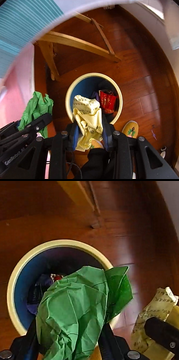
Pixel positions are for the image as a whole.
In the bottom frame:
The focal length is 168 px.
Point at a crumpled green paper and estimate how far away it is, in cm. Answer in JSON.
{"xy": [76, 323], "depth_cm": 8.6}
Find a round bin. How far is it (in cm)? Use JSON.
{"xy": [16, 284], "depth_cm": 33.3}
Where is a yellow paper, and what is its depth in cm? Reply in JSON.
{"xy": [152, 311], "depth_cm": 13.8}
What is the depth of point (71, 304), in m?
0.09
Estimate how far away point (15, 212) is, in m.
0.57
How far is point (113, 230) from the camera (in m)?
0.64
